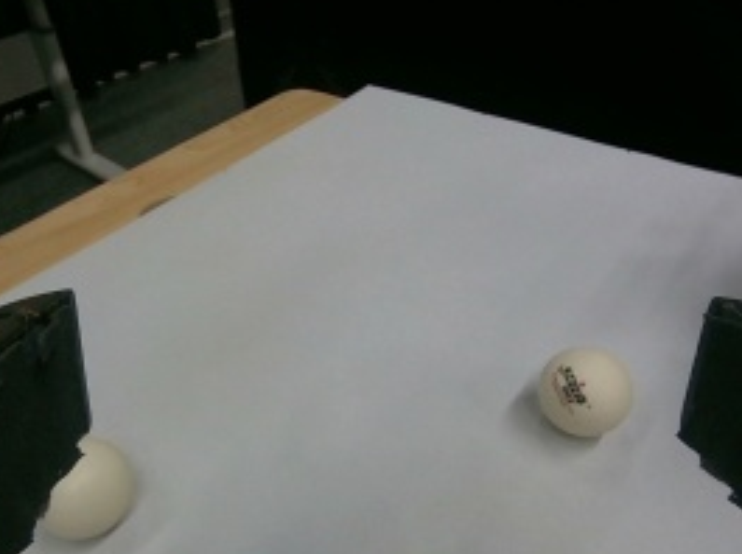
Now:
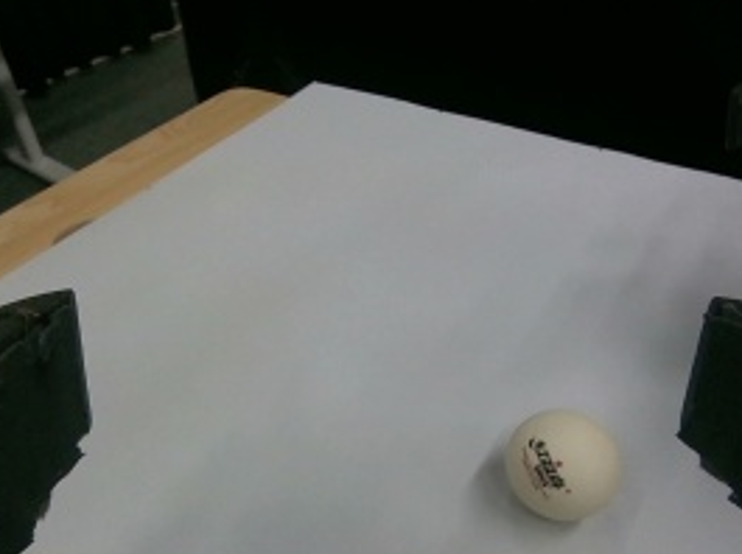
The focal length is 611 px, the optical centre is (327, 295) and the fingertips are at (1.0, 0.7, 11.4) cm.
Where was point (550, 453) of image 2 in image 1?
[575, 375]
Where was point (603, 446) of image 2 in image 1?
[619, 373]
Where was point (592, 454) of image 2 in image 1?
[609, 379]
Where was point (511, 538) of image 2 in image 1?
[539, 454]
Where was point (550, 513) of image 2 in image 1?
[574, 429]
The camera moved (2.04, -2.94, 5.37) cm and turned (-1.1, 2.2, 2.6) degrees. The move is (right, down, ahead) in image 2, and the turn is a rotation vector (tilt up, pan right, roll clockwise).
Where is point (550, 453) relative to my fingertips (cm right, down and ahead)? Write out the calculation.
Same point in image 1: (575, 375)
Lens distortion: small
Without the rotation = (575, 375) rotated by (1.1, -2.2, -2.6) degrees = (551, 351)
Disparity in y = 351 - 453 = -102 px
Pixels from centre = 351 - 295 = 56 px
Depth = (focal length × move down - pixels from centre × move ahead) / disparity = (611 × (-2.94) - 56 × 5.37) / (-102) = (-1796.34 - 300.72) / (-102) = -2097.06 / (-102) = 20.6 cm
Right of the camera = (x - centre x) × depth / focal length = (550 - 327) × 20.6 / 611 = 7.5 cm
Down from the camera = (y - centre y) × depth / focal length = (453 - 295) × 20.6 / 611 = 5.3 cm
From the fingertips = (right, down, depth) - fingertips = (7.5, 5.3, 20.6) - (1.0, 0.7, 11.4) = (6.5, 4.6, 9.2) cm
Between the fingers? no
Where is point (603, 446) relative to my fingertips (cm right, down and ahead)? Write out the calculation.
Same point in image 1: (619, 373)
Lens distortion: small
Without the rotation = (619, 373) rotated by (1.1, -2.2, -2.6) degrees = (593, 347)
Disparity in y = 347 - 446 = -99 px
Pixels from centre = 347 - 295 = 52 px
Depth = (focal length × move down - pixels from centre × move ahead) / disparity = (611 × (-2.94) - 52 × 5.37) / (-99) = (-1796.34 - 279.24) / (-99) = -2075.58 / (-99) = 21.0 cm
Right of the camera = (x - centre x) × depth / focal length = (603 - 327) × 21.0 / 611 = 9.5 cm
Down from the camera = (y - centre y) × depth / focal length = (446 - 295) × 21.0 / 611 = 5.2 cm
From the fingertips = (right, down, depth) - fingertips = (9.5, 5.2, 21.0) - (1.0, 0.7, 11.4) = (8.5, 4.5, 9.6) cm
Between the fingers? no
